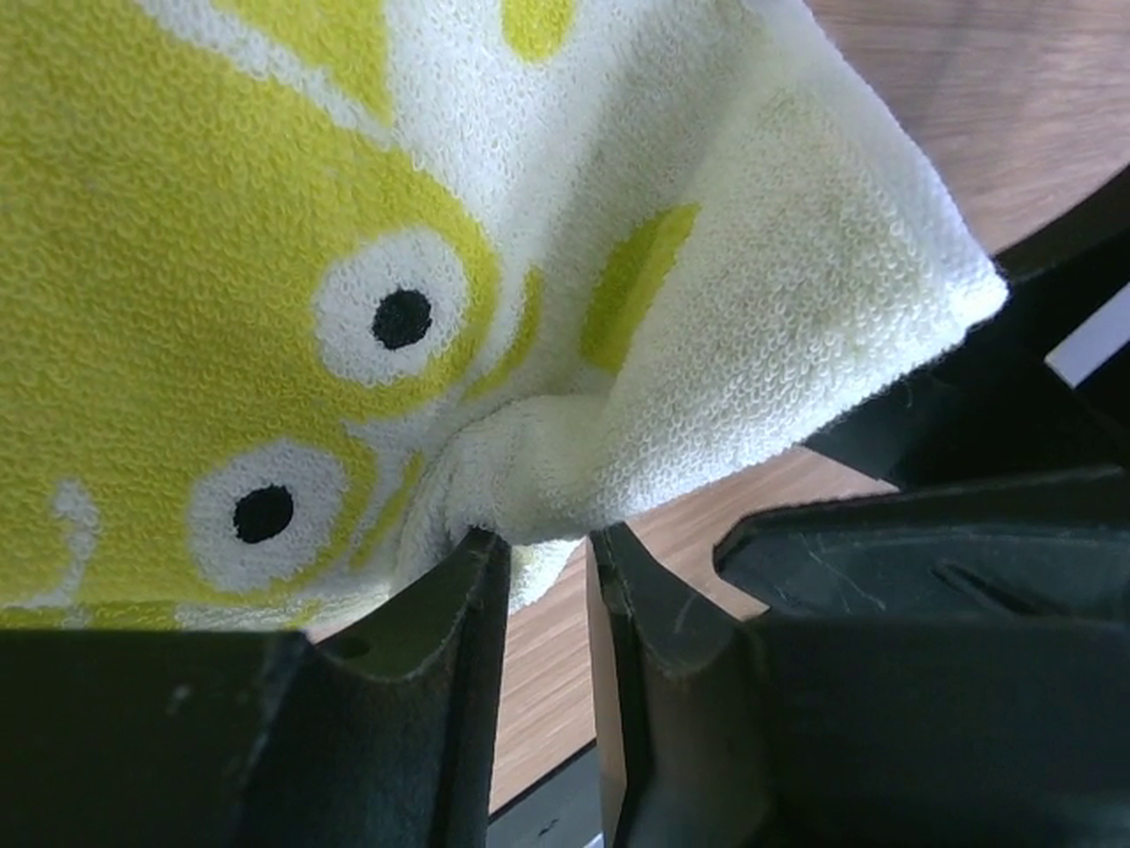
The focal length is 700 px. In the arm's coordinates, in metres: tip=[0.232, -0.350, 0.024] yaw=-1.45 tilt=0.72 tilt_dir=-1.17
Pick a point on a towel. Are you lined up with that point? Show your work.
Towel: at (375, 278)
Spot straight below the gripper: (511, 477)
Gap right in the image ≈ -0.025 m
Gap up in the image ≈ 0.059 m
Image right, in the arm's axes = (cos(yaw), sin(yaw)) = (cos(-1.45), sin(-1.45)) = (0.121, -0.993)
Image up, in the arm's axes = (-sin(yaw), cos(yaw)) = (0.993, 0.121)
Move = gap right × image right + gap up × image up = -0.025 × (0.121, -0.993) + 0.059 × (0.993, 0.121) = (0.056, 0.032) m
New position = tip + move = (0.232, -0.350) + (0.056, 0.032) = (0.288, -0.318) m
Distance to move = √(0.056² + 0.032²) = 0.064 m
Lined up (within 0.02 m)? 0.064 ≥ 0.02, so no
